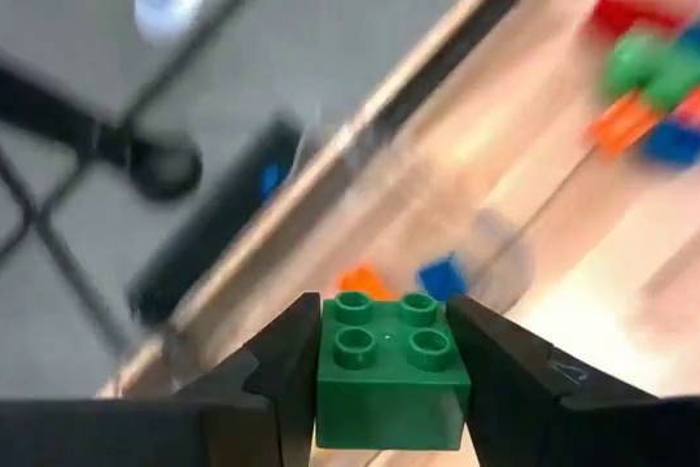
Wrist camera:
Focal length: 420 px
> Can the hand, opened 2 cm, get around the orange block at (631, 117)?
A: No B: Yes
A
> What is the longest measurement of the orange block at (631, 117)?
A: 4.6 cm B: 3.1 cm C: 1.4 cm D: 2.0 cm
A
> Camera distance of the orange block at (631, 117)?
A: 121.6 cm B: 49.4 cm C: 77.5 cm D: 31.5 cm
D
